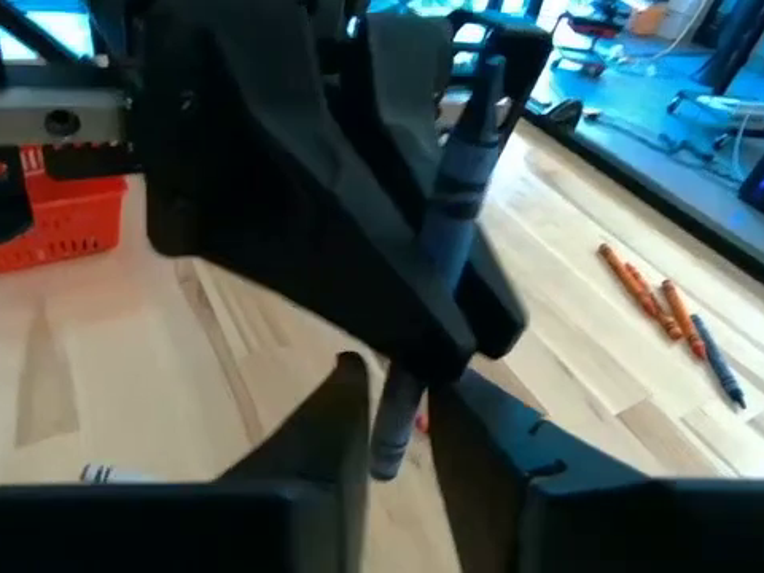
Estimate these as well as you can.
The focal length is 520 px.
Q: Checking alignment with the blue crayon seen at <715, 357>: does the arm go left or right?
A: Right.
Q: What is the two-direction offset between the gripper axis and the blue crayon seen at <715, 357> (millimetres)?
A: Go 272 mm right and 138 mm down.
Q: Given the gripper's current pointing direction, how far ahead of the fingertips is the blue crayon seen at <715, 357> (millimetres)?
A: 262 mm along the approach axis.
